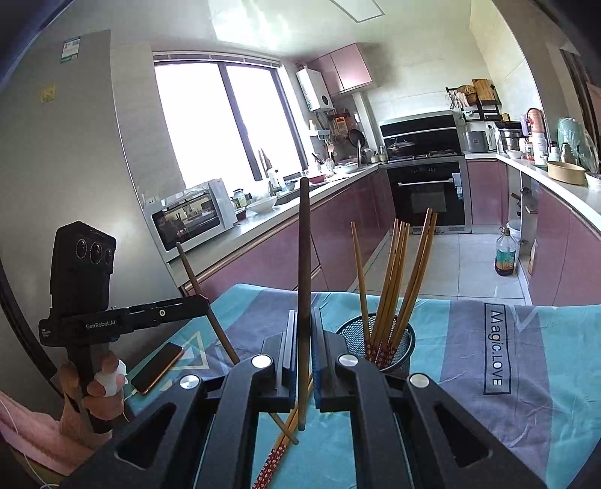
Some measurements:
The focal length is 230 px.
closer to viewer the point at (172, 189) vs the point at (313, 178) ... point at (172, 189)
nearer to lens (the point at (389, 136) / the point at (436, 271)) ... point at (436, 271)
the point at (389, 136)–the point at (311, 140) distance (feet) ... 3.1
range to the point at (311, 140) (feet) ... 7.2
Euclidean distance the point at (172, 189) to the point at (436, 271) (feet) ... 6.3
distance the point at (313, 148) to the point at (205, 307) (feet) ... 7.8
